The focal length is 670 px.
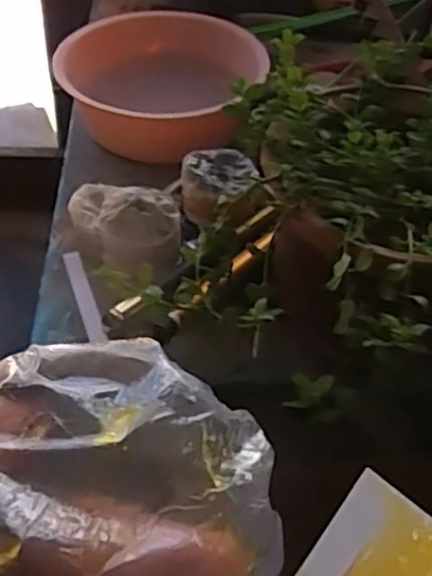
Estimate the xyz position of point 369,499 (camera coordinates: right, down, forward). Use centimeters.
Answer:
(3.0, 4.1, 13.2)

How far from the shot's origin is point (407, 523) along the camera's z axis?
126 millimetres

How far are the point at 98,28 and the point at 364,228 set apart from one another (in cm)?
66.7

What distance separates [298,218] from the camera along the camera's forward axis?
54.3cm

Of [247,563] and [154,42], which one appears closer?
[247,563]

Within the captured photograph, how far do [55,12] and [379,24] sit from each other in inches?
34.15

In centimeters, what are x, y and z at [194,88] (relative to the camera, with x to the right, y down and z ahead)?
(-3.4, -31.6, 105.5)

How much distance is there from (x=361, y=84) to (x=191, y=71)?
439 millimetres

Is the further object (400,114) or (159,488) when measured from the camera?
(400,114)

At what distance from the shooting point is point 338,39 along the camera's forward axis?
1.053 meters

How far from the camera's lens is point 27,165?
5.542ft

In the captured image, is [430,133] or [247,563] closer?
[247,563]

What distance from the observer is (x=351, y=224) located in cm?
52.8

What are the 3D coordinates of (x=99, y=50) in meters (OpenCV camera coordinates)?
(-0.184, -0.377, 1.056)

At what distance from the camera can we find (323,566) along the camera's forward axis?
133 mm

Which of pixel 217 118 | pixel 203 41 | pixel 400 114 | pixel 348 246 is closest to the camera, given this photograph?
pixel 348 246

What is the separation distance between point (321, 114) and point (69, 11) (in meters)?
0.951

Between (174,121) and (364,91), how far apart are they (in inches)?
10.11

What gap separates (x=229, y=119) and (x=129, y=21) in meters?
0.325

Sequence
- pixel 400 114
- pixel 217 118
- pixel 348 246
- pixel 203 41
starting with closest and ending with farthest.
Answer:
pixel 348 246, pixel 400 114, pixel 217 118, pixel 203 41

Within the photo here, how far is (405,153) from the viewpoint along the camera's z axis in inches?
23.00

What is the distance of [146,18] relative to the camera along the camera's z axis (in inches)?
39.45

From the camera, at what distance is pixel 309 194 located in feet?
1.812
